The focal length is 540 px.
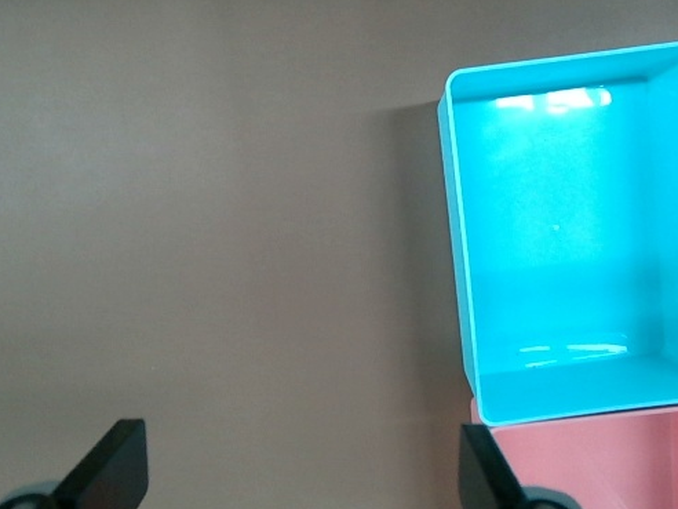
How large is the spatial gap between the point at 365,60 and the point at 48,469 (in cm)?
56.7

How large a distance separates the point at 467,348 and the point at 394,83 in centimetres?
28.1

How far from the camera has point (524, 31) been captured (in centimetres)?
54.1

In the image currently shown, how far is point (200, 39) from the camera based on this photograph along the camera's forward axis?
0.545 meters

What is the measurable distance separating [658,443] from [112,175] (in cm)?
66.5

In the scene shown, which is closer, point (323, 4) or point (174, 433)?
point (323, 4)

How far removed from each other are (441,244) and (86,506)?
0.485 metres

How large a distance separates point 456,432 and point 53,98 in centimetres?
56.2

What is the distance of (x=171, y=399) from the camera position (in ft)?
1.932

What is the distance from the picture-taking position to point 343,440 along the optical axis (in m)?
0.593

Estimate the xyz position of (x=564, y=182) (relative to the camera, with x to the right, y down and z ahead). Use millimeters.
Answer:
(239, -76, 561)

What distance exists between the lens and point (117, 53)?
54.7 cm

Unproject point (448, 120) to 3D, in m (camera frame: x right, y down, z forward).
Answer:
(0.098, -0.119, 0.472)

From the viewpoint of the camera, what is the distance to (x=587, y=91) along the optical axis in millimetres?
550

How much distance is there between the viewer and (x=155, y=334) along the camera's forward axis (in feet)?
1.906

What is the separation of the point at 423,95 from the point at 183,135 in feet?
0.834

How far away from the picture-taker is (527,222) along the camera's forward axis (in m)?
0.566

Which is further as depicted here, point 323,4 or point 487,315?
point 487,315

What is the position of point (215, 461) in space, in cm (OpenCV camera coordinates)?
(-13.7, 22.9, 59.7)

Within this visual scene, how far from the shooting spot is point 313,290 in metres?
0.574
